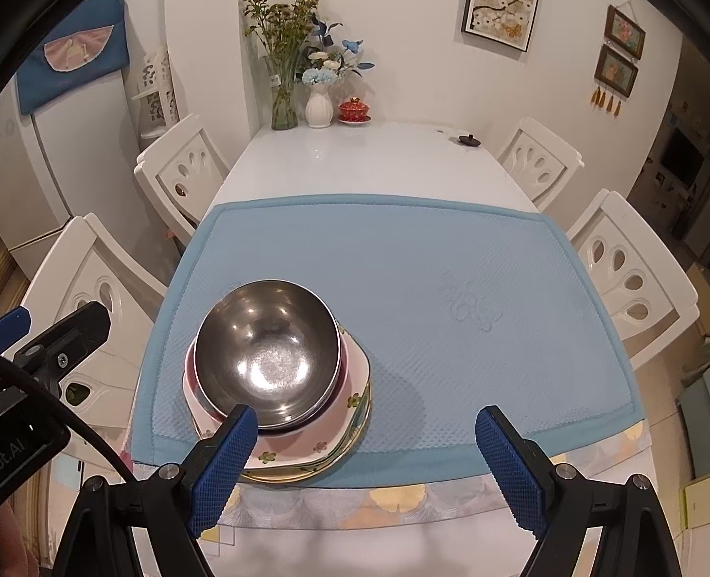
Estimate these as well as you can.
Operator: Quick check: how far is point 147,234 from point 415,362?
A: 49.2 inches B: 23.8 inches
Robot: A: 49.2 inches
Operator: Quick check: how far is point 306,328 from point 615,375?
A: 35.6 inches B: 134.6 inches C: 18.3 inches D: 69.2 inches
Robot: C: 18.3 inches
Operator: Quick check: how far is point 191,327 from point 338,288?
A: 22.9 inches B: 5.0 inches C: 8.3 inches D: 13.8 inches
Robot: C: 8.3 inches
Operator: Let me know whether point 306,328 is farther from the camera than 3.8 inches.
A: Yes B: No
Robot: A: Yes
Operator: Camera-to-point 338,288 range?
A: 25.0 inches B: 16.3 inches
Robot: B: 16.3 inches
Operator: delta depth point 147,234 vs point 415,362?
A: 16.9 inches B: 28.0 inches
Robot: B: 28.0 inches
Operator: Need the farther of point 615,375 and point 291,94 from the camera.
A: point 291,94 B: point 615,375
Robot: A: point 291,94
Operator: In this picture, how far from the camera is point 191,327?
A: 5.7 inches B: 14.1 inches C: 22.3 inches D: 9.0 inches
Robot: B: 14.1 inches
